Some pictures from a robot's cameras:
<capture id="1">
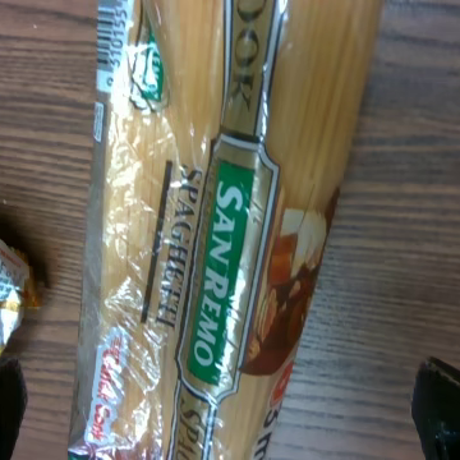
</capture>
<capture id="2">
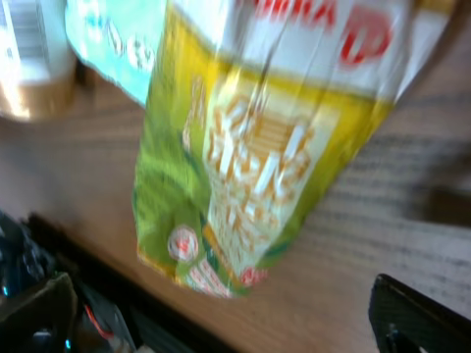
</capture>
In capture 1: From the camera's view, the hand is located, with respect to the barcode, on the right.
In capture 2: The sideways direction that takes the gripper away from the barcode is right.
